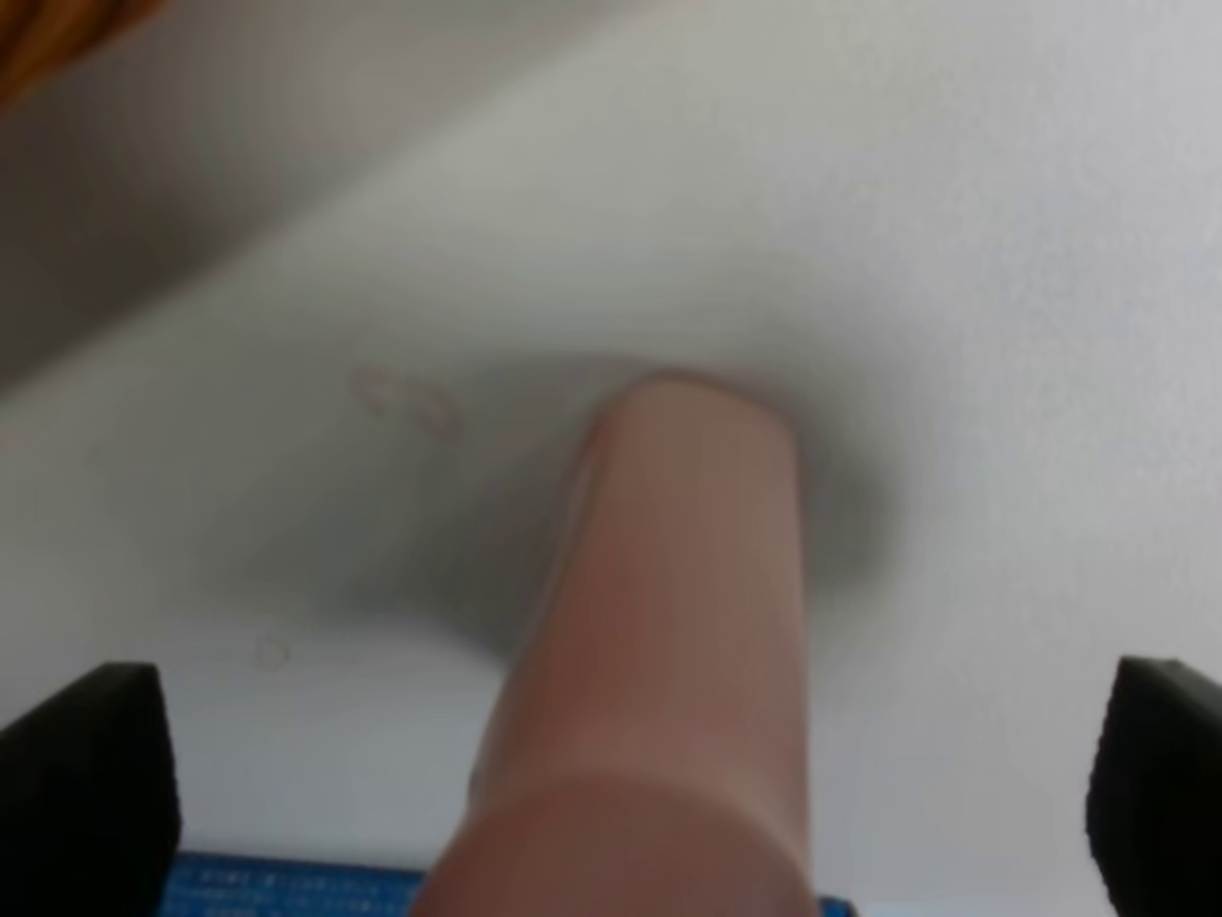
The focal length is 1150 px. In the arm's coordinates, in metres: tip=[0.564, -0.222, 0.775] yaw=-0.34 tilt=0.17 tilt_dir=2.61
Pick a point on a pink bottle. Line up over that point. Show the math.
Pink bottle: at (659, 652)
Where the gripper would land: (696, 552)
Gap right in the image ≈ 0.002 m
Gap up in the image ≈ 0.020 m, ignoring height (the point only appears below the landing spot because of the viewpoint)
Image right, in the arm's axes = (cos(yaw), sin(yaw)) = (cos(-0.34), sin(-0.34)) = (0.943, -0.333)
Image up, in the arm's axes = (-sin(yaw), cos(yaw)) = (0.333, 0.943)
Move = gap right · image right + gap up · image up = 0.002 · (0.943, -0.333) + 0.020 · (0.333, 0.943) = (0.009, 0.018) m
New position = tip + move = (0.564, -0.222) + (0.009, 0.018) = (0.573, -0.204) m
Length of the move = √(0.009² + 0.018²) = 0.02012 m
Lined up already (within 0.02 m)? 0.02012 ≥ 0.02, so no
